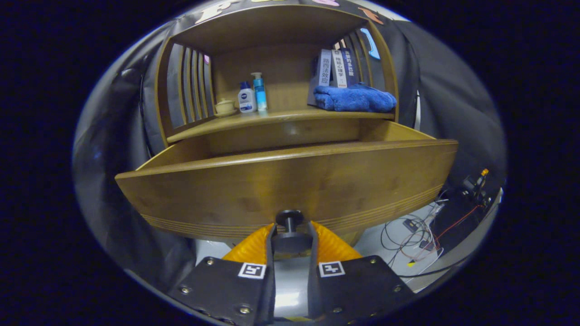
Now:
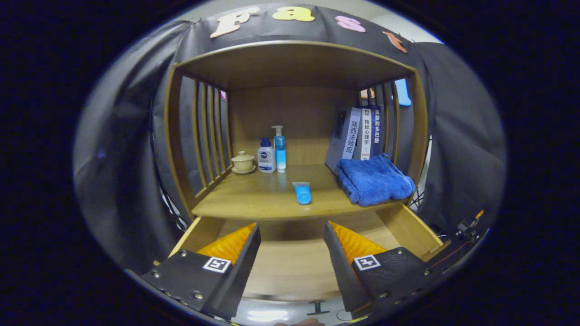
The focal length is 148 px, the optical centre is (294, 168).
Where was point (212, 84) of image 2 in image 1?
[197, 49]
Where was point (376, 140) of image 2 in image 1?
[350, 73]
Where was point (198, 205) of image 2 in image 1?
[176, 134]
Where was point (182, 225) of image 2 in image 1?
hidden
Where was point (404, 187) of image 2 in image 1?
[382, 96]
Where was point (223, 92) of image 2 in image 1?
[206, 56]
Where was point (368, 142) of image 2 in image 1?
[342, 75]
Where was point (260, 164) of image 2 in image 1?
[241, 105]
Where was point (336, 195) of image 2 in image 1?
[313, 110]
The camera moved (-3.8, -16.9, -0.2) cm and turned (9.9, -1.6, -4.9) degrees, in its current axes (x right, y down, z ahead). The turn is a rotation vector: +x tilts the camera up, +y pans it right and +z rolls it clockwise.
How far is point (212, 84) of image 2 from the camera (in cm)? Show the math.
Same point in image 1: (197, 49)
Lens distortion: too large to triangulate
Estimated depth ≈ 35.2 cm
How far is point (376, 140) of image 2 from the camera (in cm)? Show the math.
Same point in image 1: (350, 73)
Lens distortion: too large to triangulate
Estimated depth ≈ 41.3 cm
